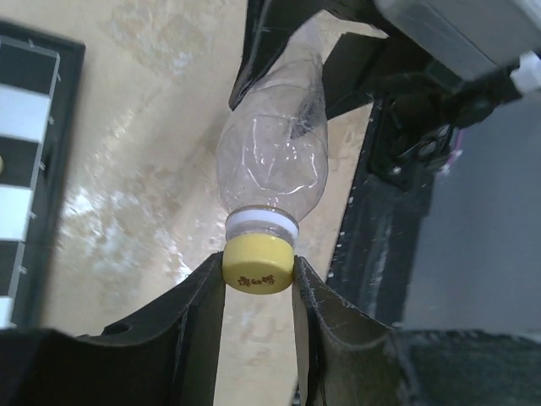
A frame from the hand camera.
If I'm looking through this camera, how far away is the yellow cap seen at x=258, y=260? A rough figure will do. Say it as you would aloud.

one hundred twenty-two millimetres

Guess how far the bottle is from the lens. A rough figure will do. Say it as you would aloud.

one hundred forty-five millimetres

Planning a pinch grasp: is the bottle narrower than the 28 millimetres finger gap?

no

Tell me the width of the yellow cap seen at x=258, y=260 in the real world. A rough figure will do. Say it as you would aloud.

twenty-seven millimetres

